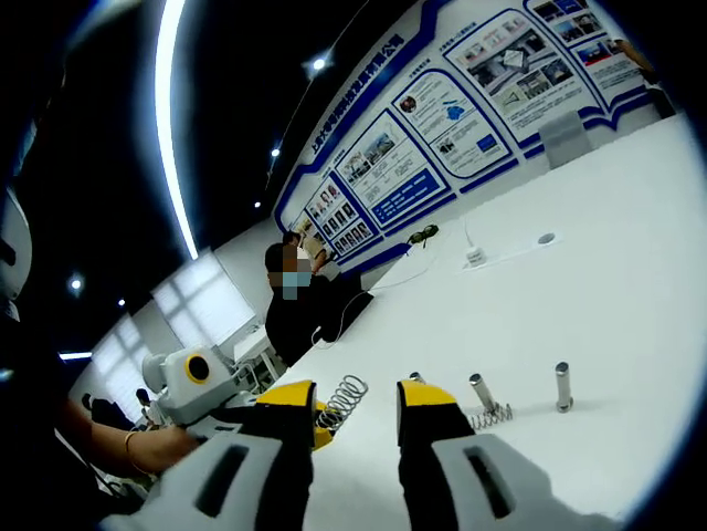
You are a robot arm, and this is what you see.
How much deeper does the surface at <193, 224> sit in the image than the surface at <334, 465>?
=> Something like 3.23 m.
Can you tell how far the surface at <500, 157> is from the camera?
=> The depth is 1.58 m.
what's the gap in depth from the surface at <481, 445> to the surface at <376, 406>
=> By about 0.25 m.
